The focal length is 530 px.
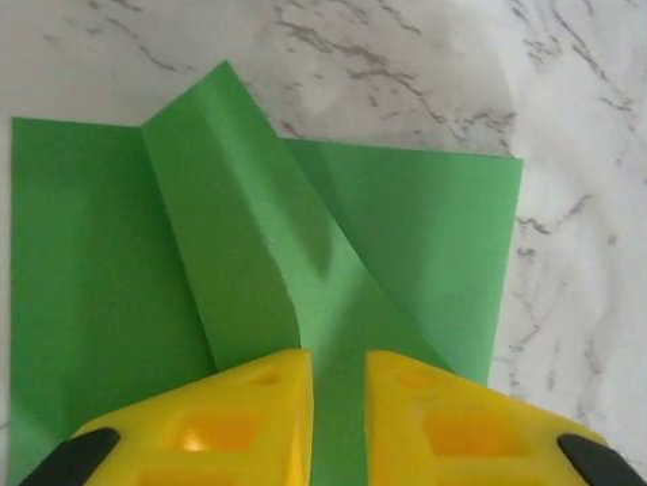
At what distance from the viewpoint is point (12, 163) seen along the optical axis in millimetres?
64

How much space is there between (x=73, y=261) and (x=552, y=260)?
0.110 metres

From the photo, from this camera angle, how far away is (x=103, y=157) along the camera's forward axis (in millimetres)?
69

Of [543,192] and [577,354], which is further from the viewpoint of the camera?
[577,354]

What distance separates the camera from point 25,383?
71mm

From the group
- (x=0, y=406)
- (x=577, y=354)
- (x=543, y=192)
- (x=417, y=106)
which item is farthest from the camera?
(x=577, y=354)

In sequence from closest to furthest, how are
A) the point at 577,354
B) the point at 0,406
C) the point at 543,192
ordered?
1. the point at 0,406
2. the point at 543,192
3. the point at 577,354

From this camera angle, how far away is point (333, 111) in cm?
8.7

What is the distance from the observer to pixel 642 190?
0.150 m

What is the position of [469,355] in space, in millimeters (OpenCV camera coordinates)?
(33, 26, 122)

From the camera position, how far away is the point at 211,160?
0.241 ft

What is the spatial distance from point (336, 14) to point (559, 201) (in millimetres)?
77

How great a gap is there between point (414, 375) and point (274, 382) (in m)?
0.021

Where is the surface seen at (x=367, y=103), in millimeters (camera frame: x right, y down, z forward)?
(8, -24, 90)

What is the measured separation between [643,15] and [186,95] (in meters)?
0.123

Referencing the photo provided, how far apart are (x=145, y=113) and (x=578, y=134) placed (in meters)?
0.103

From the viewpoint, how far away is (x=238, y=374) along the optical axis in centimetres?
8.2

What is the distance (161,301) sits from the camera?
0.079 m

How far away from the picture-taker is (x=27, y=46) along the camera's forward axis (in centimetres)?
6.2

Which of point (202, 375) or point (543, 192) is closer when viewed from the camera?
point (202, 375)

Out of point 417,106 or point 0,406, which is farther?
point 417,106

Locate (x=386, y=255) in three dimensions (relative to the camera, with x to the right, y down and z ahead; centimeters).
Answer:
(1.2, 0.2, 10.0)

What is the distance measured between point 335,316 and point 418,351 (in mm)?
26
